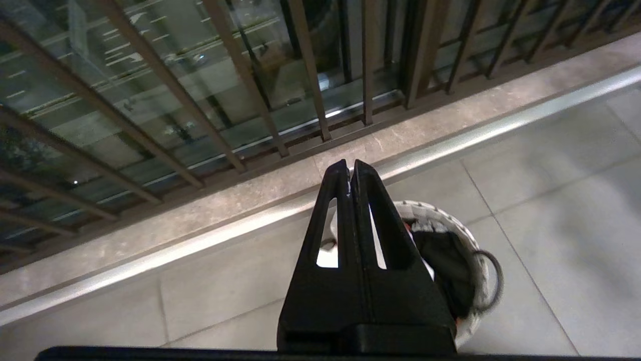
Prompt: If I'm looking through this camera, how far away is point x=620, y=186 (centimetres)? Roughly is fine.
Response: 106 cm.

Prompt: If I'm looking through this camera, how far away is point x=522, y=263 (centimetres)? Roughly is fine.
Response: 103 cm.

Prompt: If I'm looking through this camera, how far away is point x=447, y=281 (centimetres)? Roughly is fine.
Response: 77 cm.

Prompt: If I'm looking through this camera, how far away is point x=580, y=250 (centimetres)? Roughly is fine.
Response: 102 cm.

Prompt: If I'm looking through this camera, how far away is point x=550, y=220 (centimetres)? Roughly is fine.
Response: 106 cm.

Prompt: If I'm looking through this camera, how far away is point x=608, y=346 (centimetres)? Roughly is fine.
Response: 94 cm.

